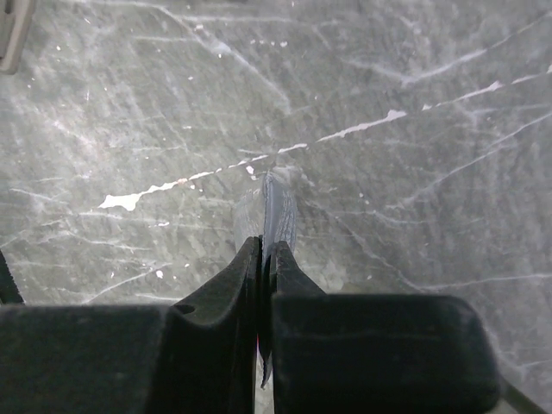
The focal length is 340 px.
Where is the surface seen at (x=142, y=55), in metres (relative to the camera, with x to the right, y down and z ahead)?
(-0.133, -0.142, 0.320)

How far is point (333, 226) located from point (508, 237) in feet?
0.703

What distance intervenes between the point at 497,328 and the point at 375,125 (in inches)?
11.47

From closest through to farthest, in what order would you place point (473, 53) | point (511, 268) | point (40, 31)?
point (40, 31) → point (473, 53) → point (511, 268)

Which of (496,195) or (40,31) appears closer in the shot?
(40,31)

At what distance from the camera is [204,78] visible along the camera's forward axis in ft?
1.084

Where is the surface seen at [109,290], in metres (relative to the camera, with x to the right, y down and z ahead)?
(-0.176, 0.088, 0.344)

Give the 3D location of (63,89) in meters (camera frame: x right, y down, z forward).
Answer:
(-0.206, -0.108, 0.315)

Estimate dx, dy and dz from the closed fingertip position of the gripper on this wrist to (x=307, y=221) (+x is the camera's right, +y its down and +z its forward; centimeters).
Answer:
(3.0, 0.1, 21.3)

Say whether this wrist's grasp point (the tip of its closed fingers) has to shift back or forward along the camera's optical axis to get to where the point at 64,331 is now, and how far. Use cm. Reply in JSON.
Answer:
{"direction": "back", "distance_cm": 11.8}

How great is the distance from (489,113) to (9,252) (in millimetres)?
520

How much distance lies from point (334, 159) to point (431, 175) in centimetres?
11.3

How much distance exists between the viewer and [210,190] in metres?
0.344

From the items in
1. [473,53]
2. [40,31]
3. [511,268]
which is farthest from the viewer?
[511,268]

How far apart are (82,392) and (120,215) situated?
340 millimetres

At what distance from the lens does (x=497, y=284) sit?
40.2 centimetres

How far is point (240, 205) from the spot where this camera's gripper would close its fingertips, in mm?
203

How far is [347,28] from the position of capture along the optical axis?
0.342m

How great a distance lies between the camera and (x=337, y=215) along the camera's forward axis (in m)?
0.365

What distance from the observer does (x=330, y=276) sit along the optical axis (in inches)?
14.70

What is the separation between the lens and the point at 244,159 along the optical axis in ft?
1.132

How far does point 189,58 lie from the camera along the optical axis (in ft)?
1.069

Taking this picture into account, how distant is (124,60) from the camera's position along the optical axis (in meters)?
0.319

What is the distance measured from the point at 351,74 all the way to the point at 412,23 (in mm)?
84

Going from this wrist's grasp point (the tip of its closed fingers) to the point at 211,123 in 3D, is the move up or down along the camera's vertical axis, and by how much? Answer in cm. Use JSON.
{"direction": "up", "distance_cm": 9.7}

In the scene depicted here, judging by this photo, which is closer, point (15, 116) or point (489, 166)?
point (15, 116)

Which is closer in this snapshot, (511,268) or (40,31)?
(40,31)
